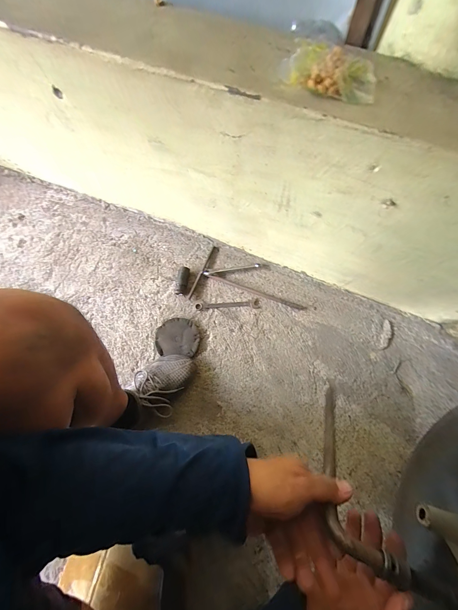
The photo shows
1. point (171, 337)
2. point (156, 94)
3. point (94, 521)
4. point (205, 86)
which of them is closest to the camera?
point (94, 521)

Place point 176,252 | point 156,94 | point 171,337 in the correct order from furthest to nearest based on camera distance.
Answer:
point 176,252 → point 171,337 → point 156,94

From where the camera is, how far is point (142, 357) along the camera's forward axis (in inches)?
27.76

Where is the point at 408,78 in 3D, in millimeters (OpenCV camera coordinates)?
(230, -291, 341)

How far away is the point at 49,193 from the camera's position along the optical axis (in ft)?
2.82

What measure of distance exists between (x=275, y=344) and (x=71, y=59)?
0.66 meters

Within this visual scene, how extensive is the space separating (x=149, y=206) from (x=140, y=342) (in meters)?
0.40

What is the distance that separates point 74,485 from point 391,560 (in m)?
0.30

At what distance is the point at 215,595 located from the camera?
546mm

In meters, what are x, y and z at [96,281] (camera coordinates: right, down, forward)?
(-0.388, -0.070, 0.776)

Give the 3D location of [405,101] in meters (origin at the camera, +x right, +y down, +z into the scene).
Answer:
(0.218, -0.252, 0.329)

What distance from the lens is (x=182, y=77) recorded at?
35.4 centimetres

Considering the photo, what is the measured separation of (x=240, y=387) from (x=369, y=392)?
0.32 meters

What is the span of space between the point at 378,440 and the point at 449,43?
71.3 centimetres

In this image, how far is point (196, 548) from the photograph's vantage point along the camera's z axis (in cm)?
53.6

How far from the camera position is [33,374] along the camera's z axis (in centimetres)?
22.8

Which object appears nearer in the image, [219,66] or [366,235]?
[219,66]

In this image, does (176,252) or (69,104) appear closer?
(69,104)

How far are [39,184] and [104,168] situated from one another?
0.38 metres

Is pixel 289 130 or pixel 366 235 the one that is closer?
pixel 289 130

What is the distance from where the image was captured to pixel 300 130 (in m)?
0.36

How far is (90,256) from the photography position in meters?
0.80

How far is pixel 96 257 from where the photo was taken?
2.624 feet
